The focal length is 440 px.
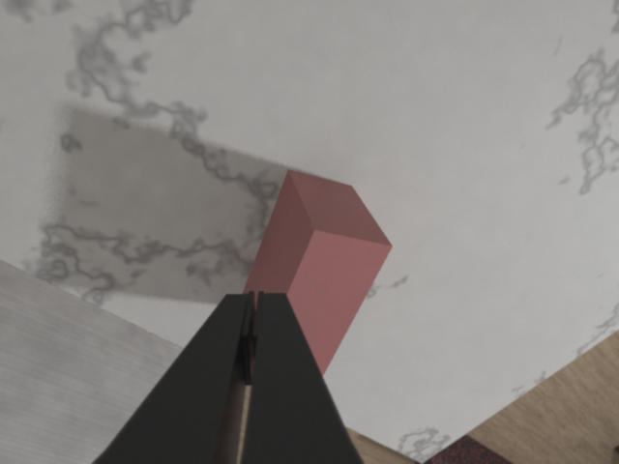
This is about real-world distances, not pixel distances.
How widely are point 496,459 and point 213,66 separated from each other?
1.93 metres

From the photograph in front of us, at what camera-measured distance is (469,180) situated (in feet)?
0.66

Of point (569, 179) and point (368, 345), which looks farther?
point (368, 345)

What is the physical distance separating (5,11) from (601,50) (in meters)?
0.22

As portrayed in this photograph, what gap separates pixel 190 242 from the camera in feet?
0.61

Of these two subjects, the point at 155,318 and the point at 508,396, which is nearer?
the point at 155,318

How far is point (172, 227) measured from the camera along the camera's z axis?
7.11 inches

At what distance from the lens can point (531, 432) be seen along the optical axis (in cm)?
171.3

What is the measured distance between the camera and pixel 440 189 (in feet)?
0.66

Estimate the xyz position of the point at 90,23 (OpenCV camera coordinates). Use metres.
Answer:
(-0.068, -0.065, 0.136)

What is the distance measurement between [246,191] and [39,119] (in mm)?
76

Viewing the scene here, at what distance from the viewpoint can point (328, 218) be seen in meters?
0.15

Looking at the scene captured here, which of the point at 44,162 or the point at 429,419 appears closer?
the point at 44,162

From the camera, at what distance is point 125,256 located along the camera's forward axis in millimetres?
183

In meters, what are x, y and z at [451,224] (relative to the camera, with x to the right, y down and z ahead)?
(0.069, -0.004, 0.214)

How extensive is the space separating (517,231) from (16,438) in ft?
1.34

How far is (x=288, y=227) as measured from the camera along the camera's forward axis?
0.537ft

